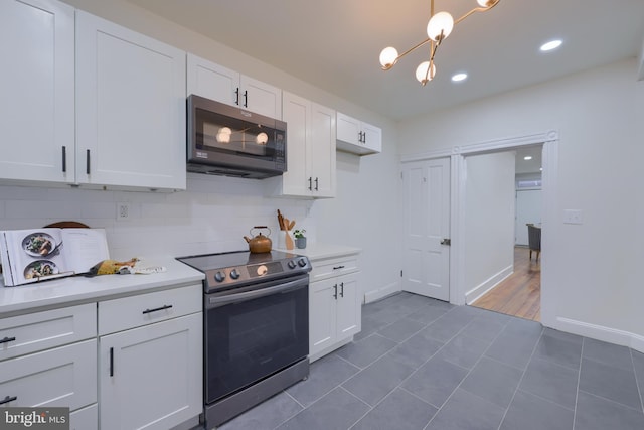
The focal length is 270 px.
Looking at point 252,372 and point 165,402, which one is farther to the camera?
point 252,372

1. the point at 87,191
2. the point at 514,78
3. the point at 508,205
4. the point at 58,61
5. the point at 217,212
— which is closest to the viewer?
the point at 58,61

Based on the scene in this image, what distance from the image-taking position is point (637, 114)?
2.47 m

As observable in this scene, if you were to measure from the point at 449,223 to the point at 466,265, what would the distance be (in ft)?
2.10

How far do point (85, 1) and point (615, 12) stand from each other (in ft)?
12.0

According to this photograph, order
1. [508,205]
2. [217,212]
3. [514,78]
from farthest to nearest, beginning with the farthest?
[508,205] > [514,78] > [217,212]

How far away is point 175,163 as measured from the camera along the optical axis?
69.9 inches

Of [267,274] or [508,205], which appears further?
[508,205]

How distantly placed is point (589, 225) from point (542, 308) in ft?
3.32

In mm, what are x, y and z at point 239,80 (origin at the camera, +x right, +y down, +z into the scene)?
(-626, -1030, 2053)

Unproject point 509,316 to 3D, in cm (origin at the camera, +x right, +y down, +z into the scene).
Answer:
(231, 125, 331)

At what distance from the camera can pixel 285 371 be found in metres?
1.94

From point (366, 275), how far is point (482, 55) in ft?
9.03

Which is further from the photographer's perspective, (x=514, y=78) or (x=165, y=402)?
(x=514, y=78)

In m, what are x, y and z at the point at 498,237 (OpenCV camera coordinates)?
(3.23, 0.41, 4.92)

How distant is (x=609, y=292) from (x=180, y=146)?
13.3 ft

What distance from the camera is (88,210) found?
1732mm

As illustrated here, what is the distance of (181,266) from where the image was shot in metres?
1.77

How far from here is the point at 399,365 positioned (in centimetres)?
228

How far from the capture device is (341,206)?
3404mm

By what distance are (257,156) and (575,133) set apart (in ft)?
10.6

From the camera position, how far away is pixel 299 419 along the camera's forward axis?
5.52 ft

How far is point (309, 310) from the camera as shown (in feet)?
7.11
